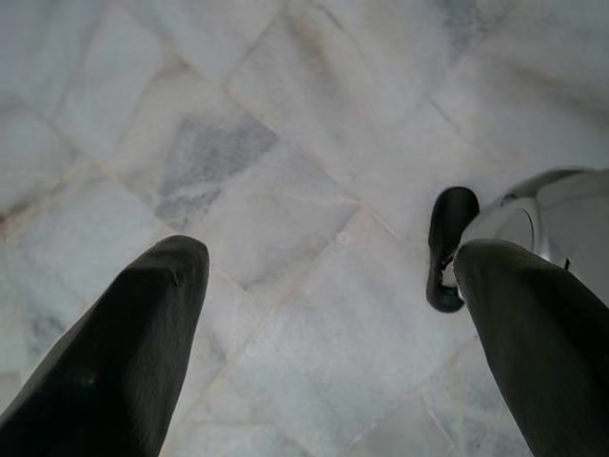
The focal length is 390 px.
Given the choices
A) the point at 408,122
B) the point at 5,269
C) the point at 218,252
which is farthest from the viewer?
the point at 5,269

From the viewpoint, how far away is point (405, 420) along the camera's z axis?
62.8cm

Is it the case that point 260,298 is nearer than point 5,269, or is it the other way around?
point 260,298

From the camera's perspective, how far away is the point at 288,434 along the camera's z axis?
2.181ft

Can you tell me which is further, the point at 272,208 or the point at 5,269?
the point at 5,269

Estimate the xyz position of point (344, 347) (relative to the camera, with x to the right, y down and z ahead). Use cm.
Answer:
(6.0, 19.8, 64.3)

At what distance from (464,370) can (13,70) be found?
102.8cm

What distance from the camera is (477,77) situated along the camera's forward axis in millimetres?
588

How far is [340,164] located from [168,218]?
1.056 ft

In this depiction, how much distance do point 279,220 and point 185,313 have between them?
0.577 metres

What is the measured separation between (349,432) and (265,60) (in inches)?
25.17

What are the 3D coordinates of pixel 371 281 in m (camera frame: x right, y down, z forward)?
(0.102, 0.085, 0.632)

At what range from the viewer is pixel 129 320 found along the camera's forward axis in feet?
0.204

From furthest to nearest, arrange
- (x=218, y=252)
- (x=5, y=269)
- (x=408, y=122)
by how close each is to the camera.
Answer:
(x=5, y=269), (x=218, y=252), (x=408, y=122)

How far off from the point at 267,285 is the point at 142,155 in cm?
32.9

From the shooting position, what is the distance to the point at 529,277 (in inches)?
2.87

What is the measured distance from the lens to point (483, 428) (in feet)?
1.997

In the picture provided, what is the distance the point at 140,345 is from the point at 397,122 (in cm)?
60.9

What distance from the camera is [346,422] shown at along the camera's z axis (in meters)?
0.646

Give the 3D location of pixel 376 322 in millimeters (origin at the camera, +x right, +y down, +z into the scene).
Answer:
(110, 152, 633)

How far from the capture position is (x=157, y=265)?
7.8 cm

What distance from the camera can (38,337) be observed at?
0.765 meters
